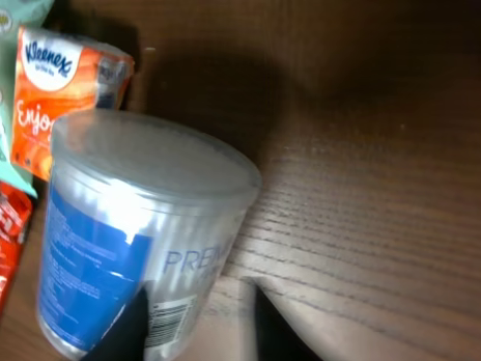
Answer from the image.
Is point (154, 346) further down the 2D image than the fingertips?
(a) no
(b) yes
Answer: (b) yes
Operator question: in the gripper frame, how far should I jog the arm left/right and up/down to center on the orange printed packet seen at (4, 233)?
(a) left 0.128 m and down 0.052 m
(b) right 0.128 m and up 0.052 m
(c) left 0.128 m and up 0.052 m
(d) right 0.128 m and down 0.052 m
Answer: (a) left 0.128 m and down 0.052 m
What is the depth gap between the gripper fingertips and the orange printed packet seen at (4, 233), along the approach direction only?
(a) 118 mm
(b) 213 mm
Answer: (a) 118 mm
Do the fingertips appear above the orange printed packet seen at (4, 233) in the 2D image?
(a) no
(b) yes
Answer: (a) no
